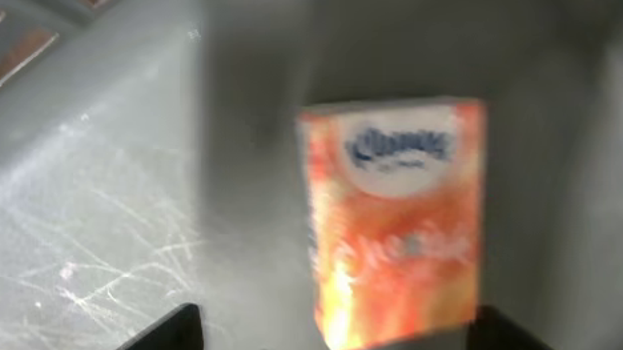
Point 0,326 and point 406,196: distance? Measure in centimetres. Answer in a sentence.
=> The actual distance between point 0,326 and point 406,196 is close to 13.1 centimeters.
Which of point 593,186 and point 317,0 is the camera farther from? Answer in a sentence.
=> Of point 593,186 and point 317,0, the more distant from the viewpoint is point 593,186.
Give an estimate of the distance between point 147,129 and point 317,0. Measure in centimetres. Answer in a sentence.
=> In the real scene, point 147,129 and point 317,0 are separated by 6.5 centimeters, point to point.
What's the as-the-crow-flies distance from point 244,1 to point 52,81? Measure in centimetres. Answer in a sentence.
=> Between point 244,1 and point 52,81, the distance is 5.8 centimeters.
